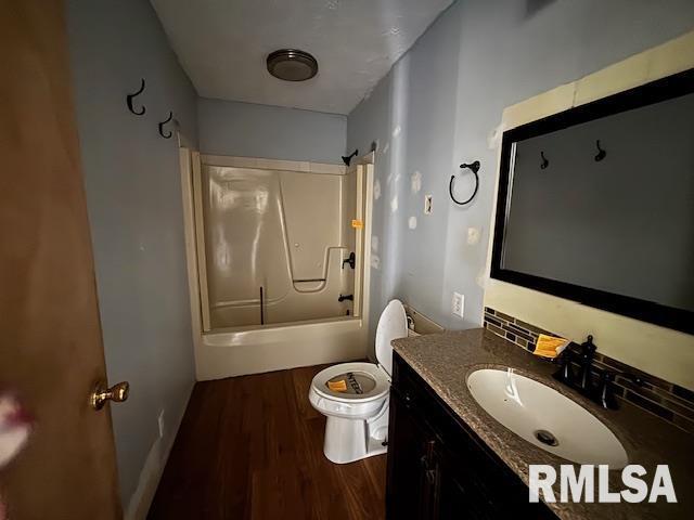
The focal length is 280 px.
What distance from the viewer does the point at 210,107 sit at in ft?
8.52

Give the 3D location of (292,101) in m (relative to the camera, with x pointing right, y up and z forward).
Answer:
(-0.51, 1.49, 2.62)

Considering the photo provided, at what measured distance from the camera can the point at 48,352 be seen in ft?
1.66

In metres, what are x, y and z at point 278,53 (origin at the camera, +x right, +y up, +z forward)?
(-0.45, 1.36, 1.84)

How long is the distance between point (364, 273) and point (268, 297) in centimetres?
120

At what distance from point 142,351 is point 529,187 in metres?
1.79

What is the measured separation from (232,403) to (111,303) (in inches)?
53.3

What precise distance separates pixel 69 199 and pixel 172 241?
1.30m

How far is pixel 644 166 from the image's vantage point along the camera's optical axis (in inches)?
29.7

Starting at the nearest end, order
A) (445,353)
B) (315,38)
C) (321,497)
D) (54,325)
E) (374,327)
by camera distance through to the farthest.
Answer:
1. (54,325)
2. (445,353)
3. (321,497)
4. (315,38)
5. (374,327)

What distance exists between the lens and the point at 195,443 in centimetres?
169

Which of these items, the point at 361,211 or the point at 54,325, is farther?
the point at 361,211

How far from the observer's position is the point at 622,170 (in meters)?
0.80

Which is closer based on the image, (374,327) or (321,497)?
(321,497)

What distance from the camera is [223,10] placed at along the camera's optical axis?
1.48 meters

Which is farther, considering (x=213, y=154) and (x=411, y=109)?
(x=213, y=154)

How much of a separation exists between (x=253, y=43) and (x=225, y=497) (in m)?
2.56

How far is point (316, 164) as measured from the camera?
2.93 m

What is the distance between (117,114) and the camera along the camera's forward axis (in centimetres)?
109

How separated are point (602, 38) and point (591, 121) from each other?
0.74 feet

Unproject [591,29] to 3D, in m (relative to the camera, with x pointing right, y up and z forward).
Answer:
(0.74, 0.69, 0.84)

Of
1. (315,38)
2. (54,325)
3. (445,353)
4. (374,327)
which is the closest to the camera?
(54,325)

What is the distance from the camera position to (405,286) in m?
1.94
